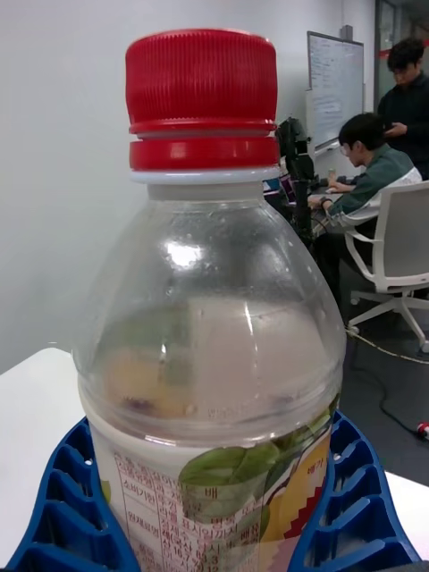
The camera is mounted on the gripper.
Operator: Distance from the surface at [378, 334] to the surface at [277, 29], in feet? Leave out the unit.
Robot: 8.7
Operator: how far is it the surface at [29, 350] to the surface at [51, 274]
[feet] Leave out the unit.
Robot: 1.1
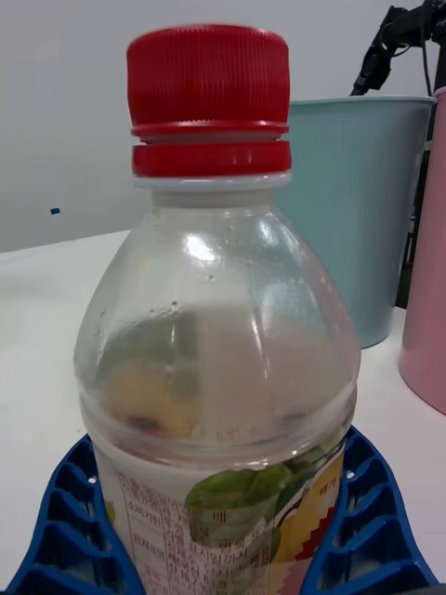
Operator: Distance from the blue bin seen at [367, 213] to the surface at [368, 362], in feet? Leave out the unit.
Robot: 0.4
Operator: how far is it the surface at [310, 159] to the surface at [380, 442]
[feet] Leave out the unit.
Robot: 0.7
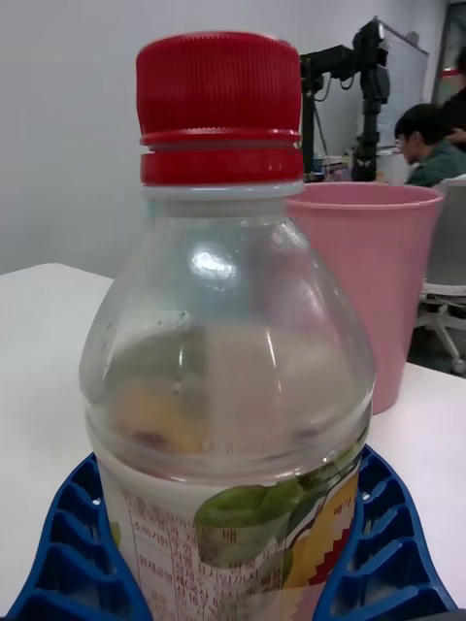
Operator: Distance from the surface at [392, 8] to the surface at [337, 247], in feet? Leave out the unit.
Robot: 15.4
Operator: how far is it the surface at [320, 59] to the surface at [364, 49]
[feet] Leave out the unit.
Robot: 0.3
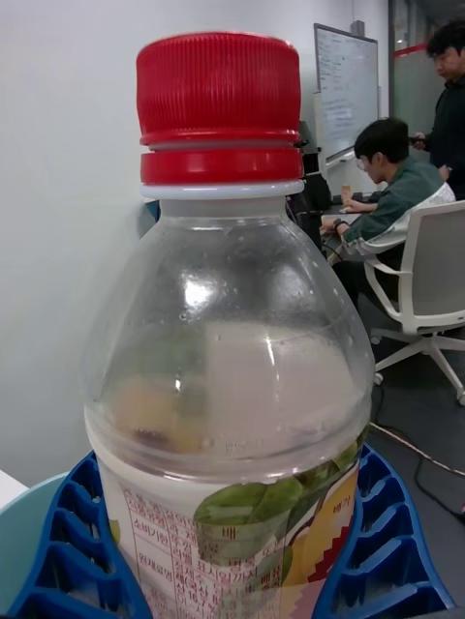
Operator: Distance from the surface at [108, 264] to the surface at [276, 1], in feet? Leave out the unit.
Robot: 7.9
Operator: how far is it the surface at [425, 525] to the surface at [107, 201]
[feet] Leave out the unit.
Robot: 5.7
